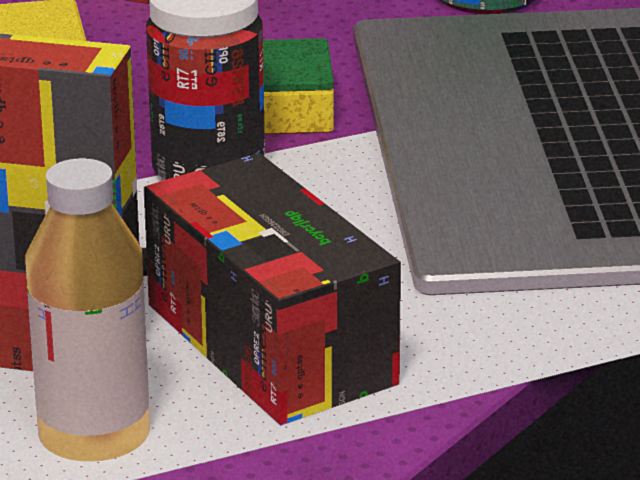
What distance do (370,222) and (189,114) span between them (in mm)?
117

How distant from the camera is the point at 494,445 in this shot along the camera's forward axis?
1238mm

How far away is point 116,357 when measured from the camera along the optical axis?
1164 millimetres

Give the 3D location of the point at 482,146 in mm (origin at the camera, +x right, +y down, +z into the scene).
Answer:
(94, -54, 1442)

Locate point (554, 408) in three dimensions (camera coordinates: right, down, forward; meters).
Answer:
(0.231, 0.166, 2.458)

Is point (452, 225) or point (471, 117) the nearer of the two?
point (452, 225)

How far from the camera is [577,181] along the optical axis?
4.600 ft

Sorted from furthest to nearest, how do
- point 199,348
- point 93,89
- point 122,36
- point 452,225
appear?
point 122,36
point 452,225
point 199,348
point 93,89

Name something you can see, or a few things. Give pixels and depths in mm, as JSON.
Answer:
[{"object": "jar", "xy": [204, 83], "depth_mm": 1379}, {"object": "box", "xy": [273, 287], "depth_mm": 1187}]

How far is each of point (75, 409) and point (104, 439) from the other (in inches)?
0.85

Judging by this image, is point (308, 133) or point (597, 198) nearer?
point (597, 198)

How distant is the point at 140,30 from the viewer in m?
1.611

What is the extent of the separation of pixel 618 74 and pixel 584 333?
28.2cm

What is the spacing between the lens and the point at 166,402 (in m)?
1.232

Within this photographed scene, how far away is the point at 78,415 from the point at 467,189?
316 millimetres

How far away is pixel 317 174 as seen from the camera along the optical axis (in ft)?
4.719

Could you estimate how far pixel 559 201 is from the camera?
138.4 cm

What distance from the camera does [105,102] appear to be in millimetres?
1170
